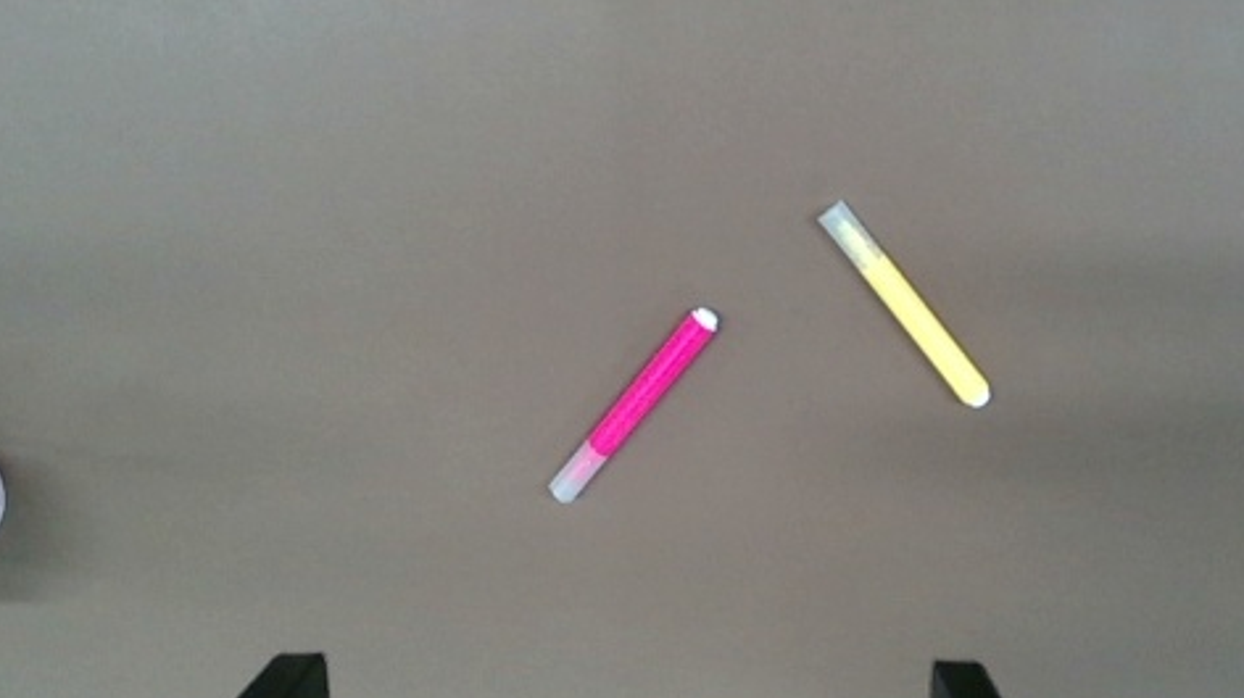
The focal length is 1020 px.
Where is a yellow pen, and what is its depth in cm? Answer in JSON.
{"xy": [839, 219], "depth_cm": 52.0}
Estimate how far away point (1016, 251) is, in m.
0.529
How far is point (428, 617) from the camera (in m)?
0.591
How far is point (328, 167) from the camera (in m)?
0.529
